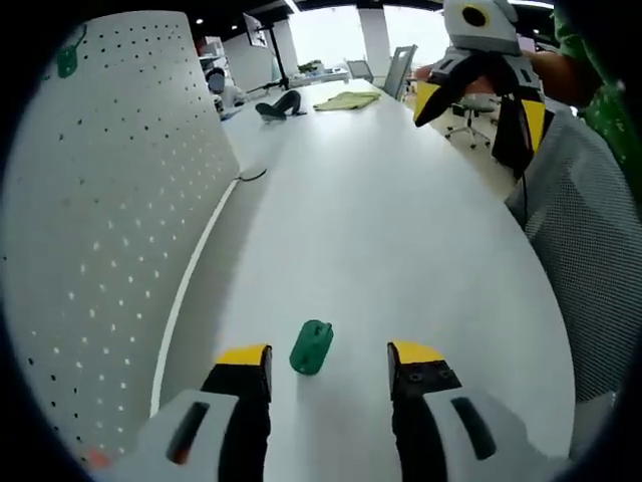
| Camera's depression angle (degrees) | 47 deg |
